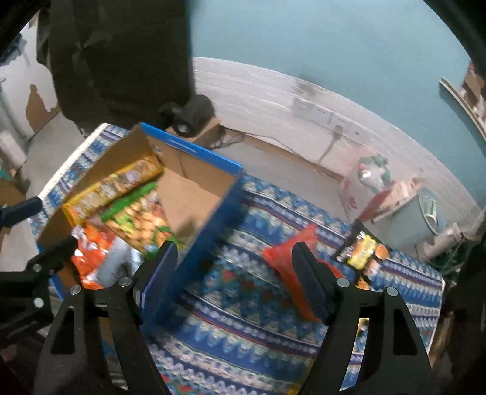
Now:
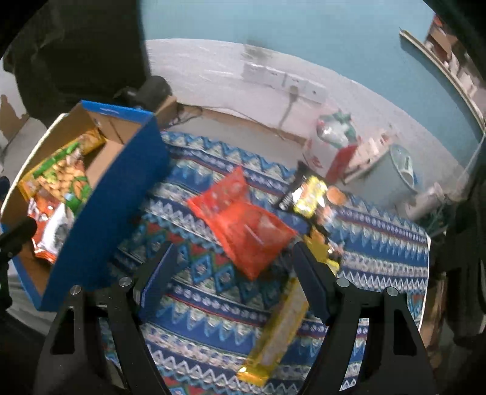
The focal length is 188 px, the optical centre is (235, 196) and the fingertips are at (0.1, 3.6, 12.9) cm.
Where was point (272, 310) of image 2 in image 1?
[320, 344]
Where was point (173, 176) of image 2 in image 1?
[247, 225]
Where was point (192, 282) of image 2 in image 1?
[260, 323]
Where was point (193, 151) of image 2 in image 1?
[265, 200]
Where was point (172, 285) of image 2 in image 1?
[242, 326]
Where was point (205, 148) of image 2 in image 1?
[276, 198]
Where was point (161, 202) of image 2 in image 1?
[237, 251]
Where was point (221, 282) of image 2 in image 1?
[284, 322]
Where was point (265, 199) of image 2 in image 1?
[325, 251]
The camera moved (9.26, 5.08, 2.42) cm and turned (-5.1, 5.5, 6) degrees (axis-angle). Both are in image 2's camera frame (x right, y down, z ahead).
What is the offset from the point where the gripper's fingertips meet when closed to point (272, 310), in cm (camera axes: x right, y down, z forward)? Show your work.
Match in image 1: (320, 344)
Lens distortion: too large to triangulate
Depth by eye ~ 23.2 cm
Right of the camera ~ 5.3 cm
Down from the camera ~ 16.4 cm
From the fingertips = (right, down, depth) - fingertips = (5.3, 16.4, 23.2) - (0.1, 3.6, 12.9) = (5.2, 12.8, 10.3) cm
Is that point where the fingertips would close? no
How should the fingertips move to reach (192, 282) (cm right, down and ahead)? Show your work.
Match in image 1: (260, 323)
Lens distortion: too large to triangulate
Depth by eye ~ 23.4 cm
Right of the camera ~ -5.9 cm
Down from the camera ~ 11.8 cm
From the fingertips = (right, down, depth) - fingertips = (-5.9, 11.8, 23.4) - (0.1, 3.6, 12.9) = (-6.0, 8.2, 10.5) cm
Is that point where the fingertips would close? no
